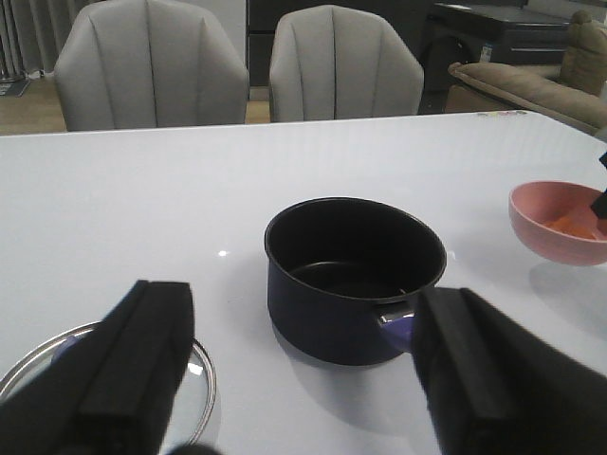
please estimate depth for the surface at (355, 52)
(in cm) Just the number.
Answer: 137.1
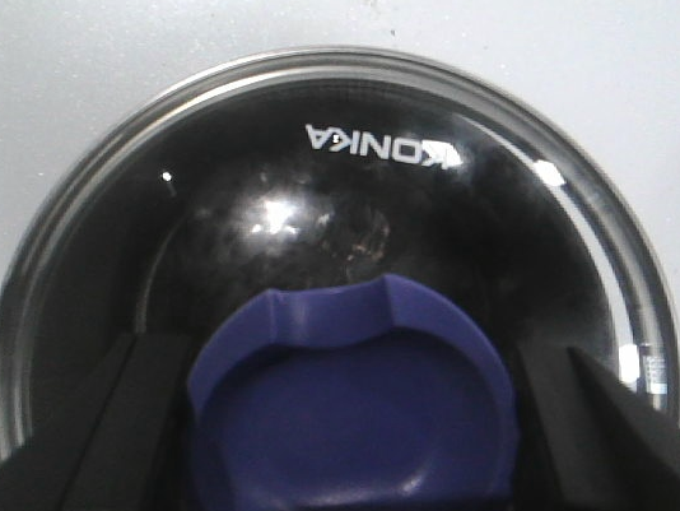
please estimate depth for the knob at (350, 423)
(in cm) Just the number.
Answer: 9.7
